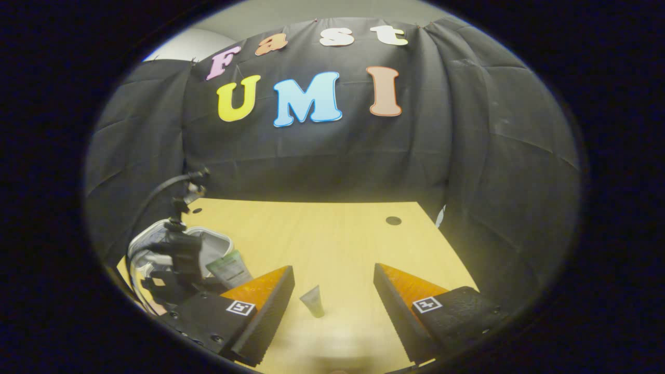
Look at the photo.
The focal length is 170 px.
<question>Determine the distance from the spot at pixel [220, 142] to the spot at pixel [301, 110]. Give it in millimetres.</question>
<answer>550 mm</answer>
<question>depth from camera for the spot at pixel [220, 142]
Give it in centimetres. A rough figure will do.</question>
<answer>80 cm</answer>
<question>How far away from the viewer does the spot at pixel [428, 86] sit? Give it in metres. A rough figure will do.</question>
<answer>0.59 m</answer>
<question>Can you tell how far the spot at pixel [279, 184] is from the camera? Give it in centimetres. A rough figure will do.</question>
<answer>85 cm</answer>
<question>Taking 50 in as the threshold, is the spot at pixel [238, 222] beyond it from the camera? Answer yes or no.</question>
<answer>no</answer>
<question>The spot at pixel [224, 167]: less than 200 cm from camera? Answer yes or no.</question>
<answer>yes</answer>
